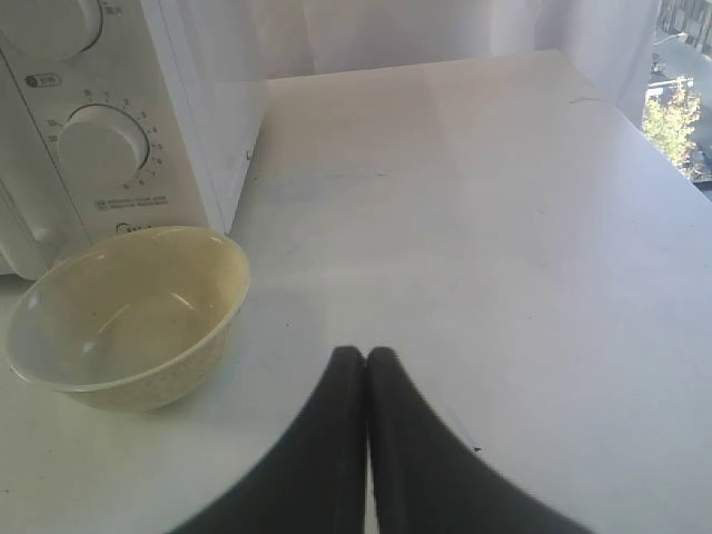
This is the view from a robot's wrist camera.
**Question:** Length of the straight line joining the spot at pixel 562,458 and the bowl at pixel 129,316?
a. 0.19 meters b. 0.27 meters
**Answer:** b

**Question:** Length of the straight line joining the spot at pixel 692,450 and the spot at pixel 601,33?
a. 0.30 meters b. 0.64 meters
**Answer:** b

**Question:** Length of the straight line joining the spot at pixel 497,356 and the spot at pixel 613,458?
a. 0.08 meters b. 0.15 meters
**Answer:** a

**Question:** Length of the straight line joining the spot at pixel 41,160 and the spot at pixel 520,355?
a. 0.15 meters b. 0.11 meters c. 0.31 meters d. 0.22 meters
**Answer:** c

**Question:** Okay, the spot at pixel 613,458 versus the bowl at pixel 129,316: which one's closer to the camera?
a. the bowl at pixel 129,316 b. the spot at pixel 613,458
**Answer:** b

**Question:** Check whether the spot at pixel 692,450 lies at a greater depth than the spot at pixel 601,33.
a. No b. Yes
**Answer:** a

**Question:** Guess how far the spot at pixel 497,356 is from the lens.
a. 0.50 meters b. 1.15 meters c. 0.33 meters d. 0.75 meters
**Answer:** c

